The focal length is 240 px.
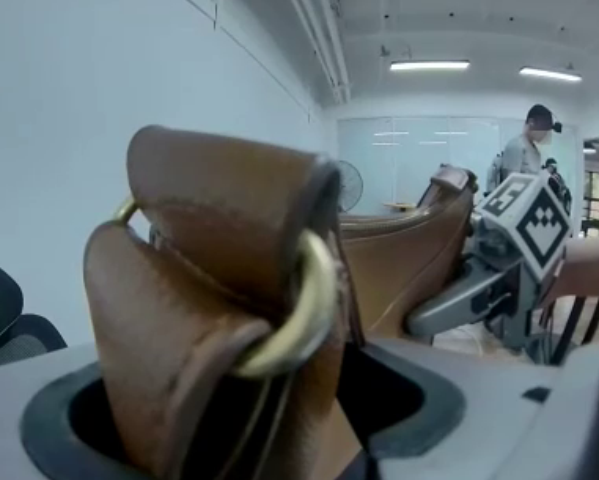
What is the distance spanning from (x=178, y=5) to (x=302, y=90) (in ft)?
8.29

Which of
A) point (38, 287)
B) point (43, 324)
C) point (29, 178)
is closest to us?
point (43, 324)

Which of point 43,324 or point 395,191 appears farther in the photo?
point 395,191

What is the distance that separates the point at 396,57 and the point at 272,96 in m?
2.66

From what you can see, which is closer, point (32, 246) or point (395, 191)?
point (32, 246)

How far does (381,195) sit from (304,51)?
2771mm

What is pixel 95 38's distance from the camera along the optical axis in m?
0.43

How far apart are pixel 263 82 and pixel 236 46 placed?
47.8 cm

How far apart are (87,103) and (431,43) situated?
15.424ft

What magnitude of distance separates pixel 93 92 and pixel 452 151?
16.580 ft

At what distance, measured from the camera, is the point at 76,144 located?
48.2 centimetres

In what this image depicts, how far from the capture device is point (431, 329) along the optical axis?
6.86 inches

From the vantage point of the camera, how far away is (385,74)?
12.598ft

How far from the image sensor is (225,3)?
3.569 ft

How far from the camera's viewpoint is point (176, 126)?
2.946 ft

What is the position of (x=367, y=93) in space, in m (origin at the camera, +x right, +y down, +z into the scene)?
(1.383, -2.716, 4.048)

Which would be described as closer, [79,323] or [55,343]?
[55,343]

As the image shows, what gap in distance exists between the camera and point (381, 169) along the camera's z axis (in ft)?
13.90

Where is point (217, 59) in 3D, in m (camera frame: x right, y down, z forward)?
(-0.446, -1.076, 1.112)

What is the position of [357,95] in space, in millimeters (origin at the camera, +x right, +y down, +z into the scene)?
(1203, -2702, 4080)

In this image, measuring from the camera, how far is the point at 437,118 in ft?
12.86

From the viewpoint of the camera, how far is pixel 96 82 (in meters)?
0.49

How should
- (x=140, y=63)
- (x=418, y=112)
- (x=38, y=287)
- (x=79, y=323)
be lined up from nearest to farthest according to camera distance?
(x=38, y=287), (x=79, y=323), (x=140, y=63), (x=418, y=112)
